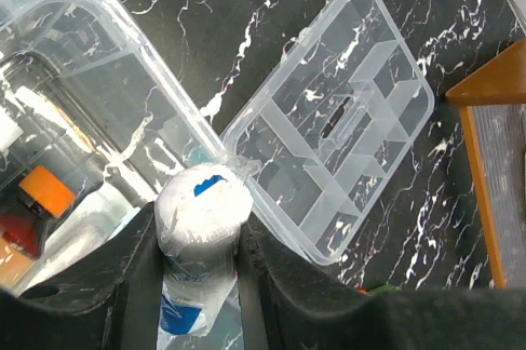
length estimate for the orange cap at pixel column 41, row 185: 27 mm.
